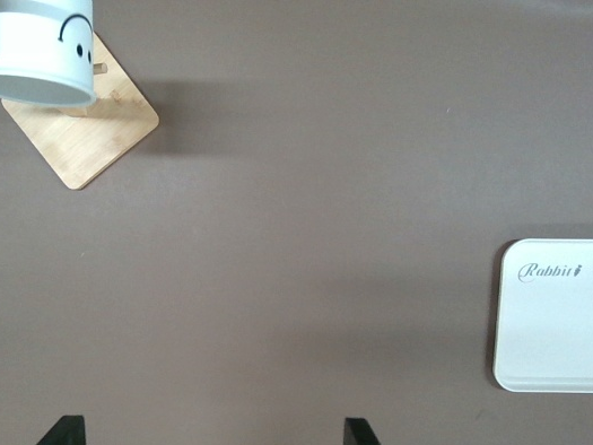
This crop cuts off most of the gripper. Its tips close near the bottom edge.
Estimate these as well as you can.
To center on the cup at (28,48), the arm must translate left.
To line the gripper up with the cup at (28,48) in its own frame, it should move 14.4cm to the left and 21.3cm up.
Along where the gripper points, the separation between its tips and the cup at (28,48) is 16.9cm.
